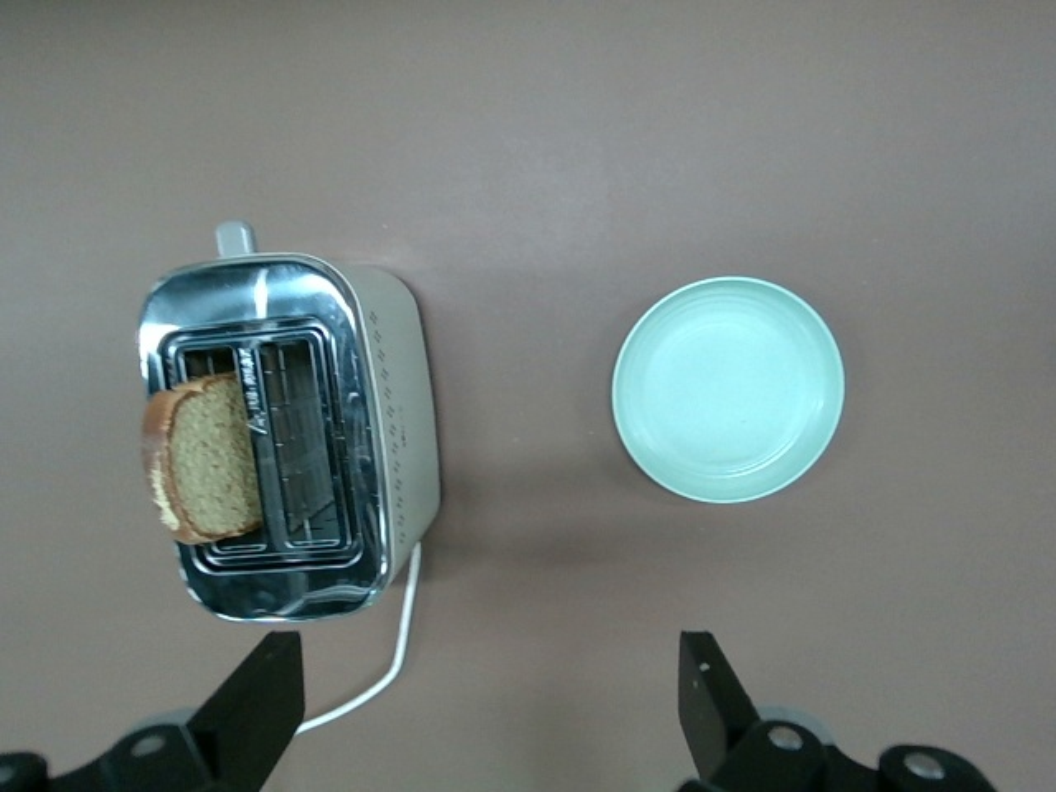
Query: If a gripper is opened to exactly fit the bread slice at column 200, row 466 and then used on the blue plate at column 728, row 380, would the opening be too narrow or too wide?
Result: too narrow
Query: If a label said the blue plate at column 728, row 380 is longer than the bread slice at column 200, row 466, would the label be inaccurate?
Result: no
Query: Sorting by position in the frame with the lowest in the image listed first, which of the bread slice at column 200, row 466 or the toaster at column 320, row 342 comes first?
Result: the bread slice
